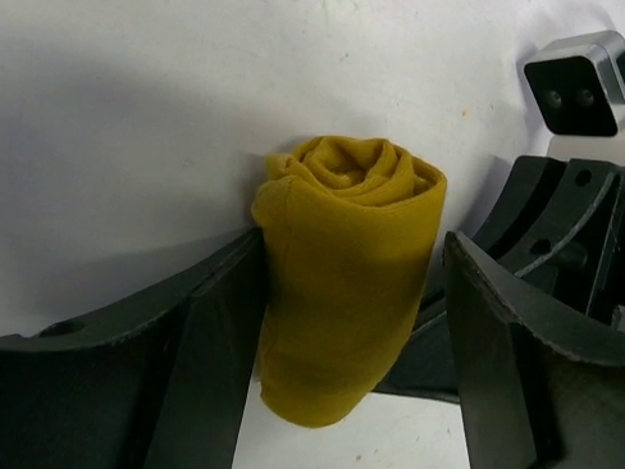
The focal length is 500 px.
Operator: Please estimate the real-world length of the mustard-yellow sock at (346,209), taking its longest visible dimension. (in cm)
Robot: roughly 9.1cm
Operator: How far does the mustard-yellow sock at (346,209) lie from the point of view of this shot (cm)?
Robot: roughly 12.4cm
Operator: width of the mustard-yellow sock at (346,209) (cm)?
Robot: roughly 4.6cm
